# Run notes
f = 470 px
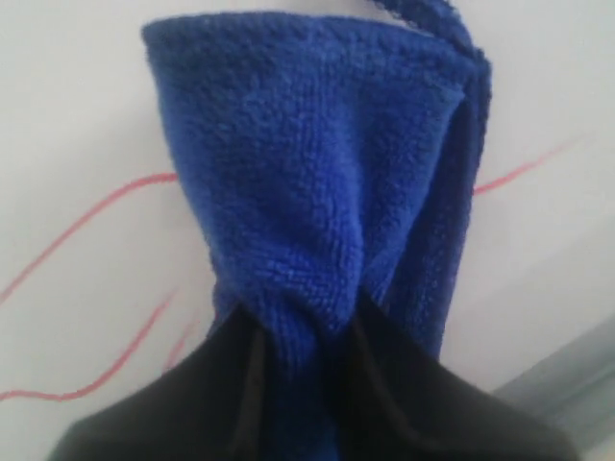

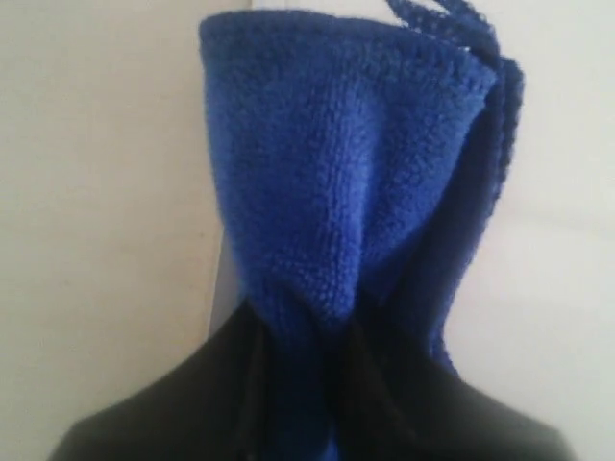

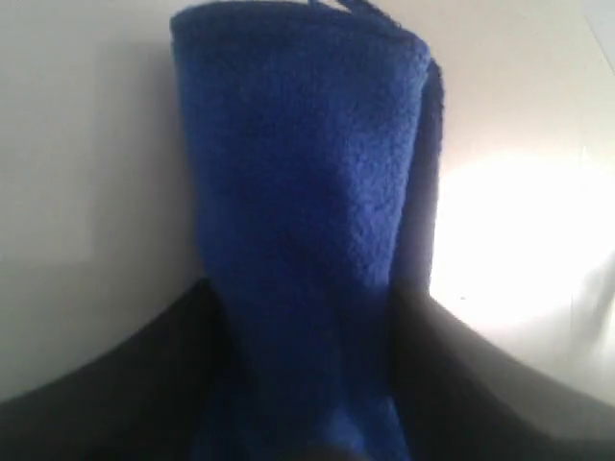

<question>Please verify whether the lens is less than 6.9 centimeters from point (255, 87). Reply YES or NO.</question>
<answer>NO</answer>
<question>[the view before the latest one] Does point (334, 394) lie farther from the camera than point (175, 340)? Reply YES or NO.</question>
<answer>NO</answer>
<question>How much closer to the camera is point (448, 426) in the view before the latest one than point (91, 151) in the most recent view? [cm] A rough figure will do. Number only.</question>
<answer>6</answer>
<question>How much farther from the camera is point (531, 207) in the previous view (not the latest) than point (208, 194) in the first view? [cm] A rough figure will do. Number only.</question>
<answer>5</answer>
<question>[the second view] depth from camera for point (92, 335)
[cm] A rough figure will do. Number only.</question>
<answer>13</answer>
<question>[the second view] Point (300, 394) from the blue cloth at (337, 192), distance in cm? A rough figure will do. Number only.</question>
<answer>5</answer>
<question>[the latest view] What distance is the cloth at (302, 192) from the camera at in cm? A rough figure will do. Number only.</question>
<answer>11</answer>
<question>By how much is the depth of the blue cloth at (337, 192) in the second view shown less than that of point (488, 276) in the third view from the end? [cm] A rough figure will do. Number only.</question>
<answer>4</answer>
